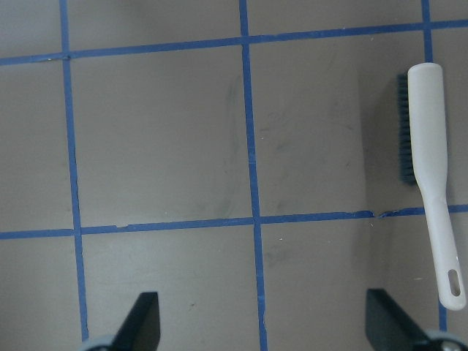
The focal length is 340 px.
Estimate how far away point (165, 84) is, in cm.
45.4
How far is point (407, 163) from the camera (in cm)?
44.3
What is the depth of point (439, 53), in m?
0.437
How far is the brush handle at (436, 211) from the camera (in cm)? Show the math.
Real span ≈ 27.2 cm
Edge pixels: (421, 64), (447, 307)
Span in the image = √((447 - 421)² + (307 - 64)²) = 244 px
Distance = focal length × real span / span in the image = 340 × 27.2 / 244 = 37.9 cm
